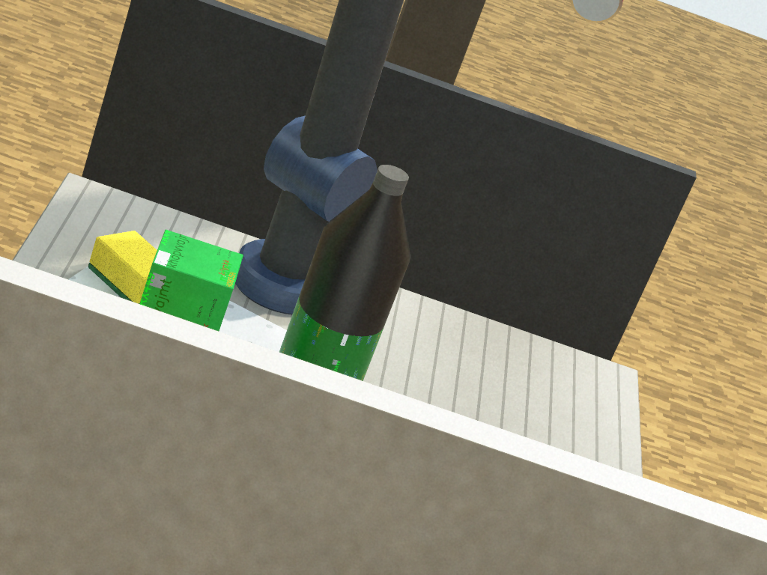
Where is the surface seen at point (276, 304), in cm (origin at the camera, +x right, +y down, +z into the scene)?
(-11.9, 1.9, 200.3)

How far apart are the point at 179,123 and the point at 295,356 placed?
667 millimetres

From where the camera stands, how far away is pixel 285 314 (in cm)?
201.3

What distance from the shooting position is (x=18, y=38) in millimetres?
4305

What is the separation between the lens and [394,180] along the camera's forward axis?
5.439 feet

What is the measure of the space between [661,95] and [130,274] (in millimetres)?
3758

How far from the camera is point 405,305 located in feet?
6.96

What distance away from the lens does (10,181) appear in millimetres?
3706

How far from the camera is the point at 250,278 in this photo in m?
2.00

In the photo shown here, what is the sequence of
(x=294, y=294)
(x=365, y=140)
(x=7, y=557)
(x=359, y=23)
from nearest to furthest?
1. (x=7, y=557)
2. (x=359, y=23)
3. (x=294, y=294)
4. (x=365, y=140)

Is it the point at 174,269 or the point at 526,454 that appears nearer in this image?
the point at 526,454

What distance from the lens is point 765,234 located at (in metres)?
4.79

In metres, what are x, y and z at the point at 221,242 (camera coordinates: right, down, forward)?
(-0.191, -0.053, 2.107)

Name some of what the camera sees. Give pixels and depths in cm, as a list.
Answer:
- bottle (353, 281): 167.8 cm

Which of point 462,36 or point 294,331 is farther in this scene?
point 462,36

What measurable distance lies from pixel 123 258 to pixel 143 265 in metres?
0.02

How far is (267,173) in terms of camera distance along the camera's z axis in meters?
1.98

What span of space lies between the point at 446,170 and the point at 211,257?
690 mm
